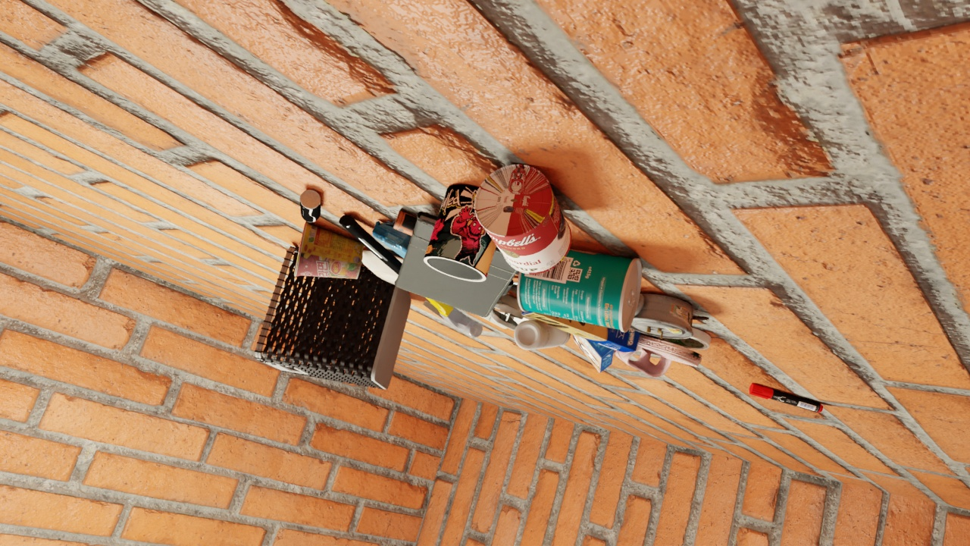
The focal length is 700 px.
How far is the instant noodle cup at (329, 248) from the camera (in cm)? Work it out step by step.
Opposite edges: (298, 250), (362, 250)
Physical span parallel to the image plane ~ 11.6 cm
Span in the image = 362 - 298 = 64 px
Depth = focal length * physical span / span in the image = 700 * 11.6 / 64 = 126.9 cm
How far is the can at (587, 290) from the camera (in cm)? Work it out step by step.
Opposite edges: (520, 274), (639, 298)
Physical span parallel to the image plane ~ 16.5 cm
Span in the image = sqrt((639 - 520)**2 + (298 - 274)**2) = 121 px
Depth = focal length * physical span / span in the image = 700 * 16.5 / 121 = 95.5 cm
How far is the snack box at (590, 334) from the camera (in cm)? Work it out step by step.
Opposite edges: (524, 316), (638, 338)
Physical span parallel to the image plane ~ 20.4 cm
Span in the image = sqrt((638 - 524)**2 + (338 - 316)**2) = 116 px
Depth = focal length * physical span / span in the image = 700 * 20.4 / 116 = 123.1 cm
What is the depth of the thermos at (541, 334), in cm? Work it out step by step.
Opposite edges: (513, 335), (570, 335)
Physical span parallel to the image plane ~ 10.7 cm
Span in the image = 570 - 513 = 57 px
Depth = focal length * physical span / span in the image = 700 * 10.7 / 57 = 131.4 cm
